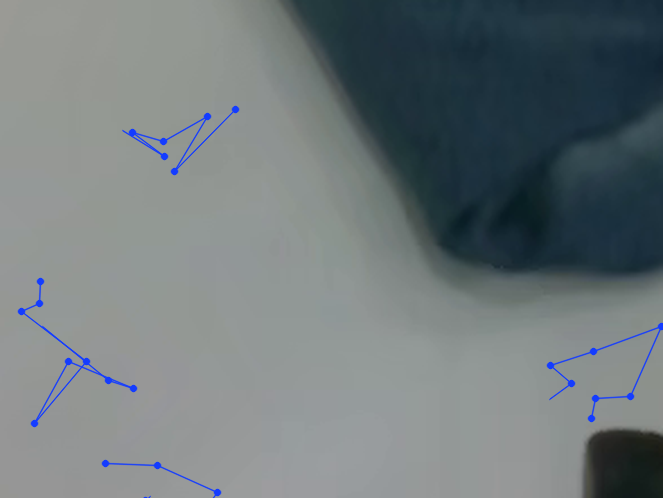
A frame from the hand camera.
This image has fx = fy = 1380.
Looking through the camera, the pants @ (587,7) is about 59.8 centimetres away.
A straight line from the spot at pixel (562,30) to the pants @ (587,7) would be 1.7 centimetres long.
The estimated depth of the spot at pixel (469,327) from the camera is 57.3 centimetres.
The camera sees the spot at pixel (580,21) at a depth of 59.5 centimetres.
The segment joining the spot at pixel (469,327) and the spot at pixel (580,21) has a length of 14.3 centimetres.
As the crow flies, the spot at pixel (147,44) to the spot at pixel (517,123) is 18.1 centimetres.
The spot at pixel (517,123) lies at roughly 58.3 centimetres from the camera.
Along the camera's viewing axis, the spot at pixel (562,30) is 59.3 centimetres out.
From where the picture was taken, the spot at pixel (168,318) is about 58.6 centimetres away.
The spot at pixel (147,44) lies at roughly 64.8 centimetres from the camera.
